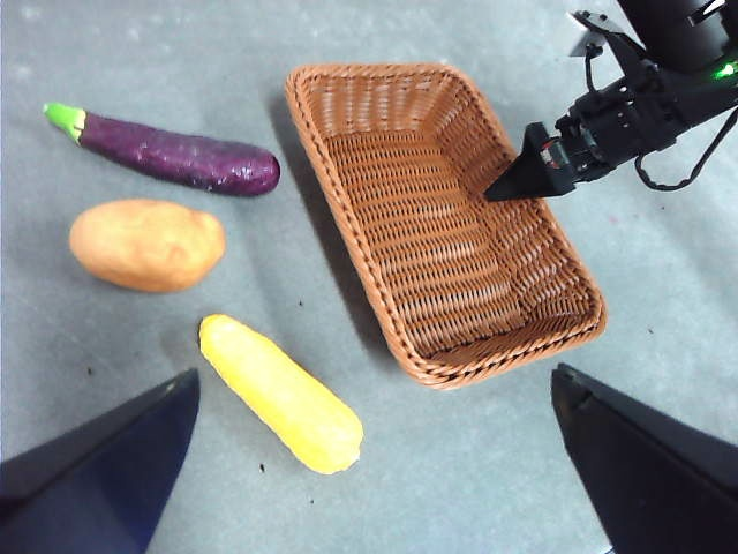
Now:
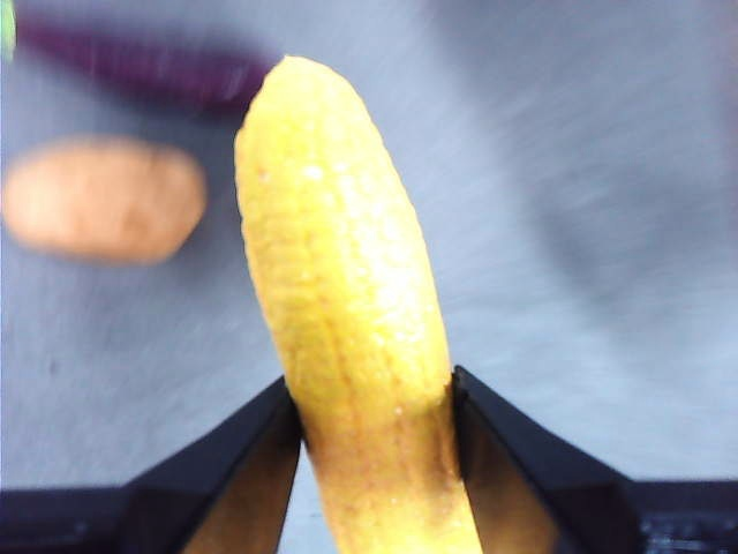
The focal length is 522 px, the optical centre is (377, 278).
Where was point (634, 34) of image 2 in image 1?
hidden
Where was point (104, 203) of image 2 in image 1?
[155, 235]
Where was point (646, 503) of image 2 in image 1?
on the gripper
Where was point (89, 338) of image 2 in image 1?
[119, 352]
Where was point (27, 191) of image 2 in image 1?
[95, 223]
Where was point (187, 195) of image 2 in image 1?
[215, 236]
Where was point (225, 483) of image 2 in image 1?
on the gripper
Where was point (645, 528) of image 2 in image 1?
on the gripper
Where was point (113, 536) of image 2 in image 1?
on the gripper
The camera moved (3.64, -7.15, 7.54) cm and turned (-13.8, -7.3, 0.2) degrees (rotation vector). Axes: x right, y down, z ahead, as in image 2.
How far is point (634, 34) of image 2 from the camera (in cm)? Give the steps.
In image 1: hidden, so can't triangulate
Depth ~ 43.5 cm
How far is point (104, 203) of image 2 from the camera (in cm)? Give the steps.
In image 1: (155, 235)
Lens distortion: small
Without the rotation = (155, 235) rotated by (13.8, 7.3, -0.2) degrees = (221, 109)
Shift in x = 221 - 104 = 117 px
Pixels from centre = 221 - 377 = -156 px
Depth = (focal length * move right - pixels from centre * move ahead) / shift = (522 * 3.64 - (-156) * 7.54) / 117 = (1900.08 - (-1176.24)) / 117 = 3076.32 / 117 = 26.3 cm
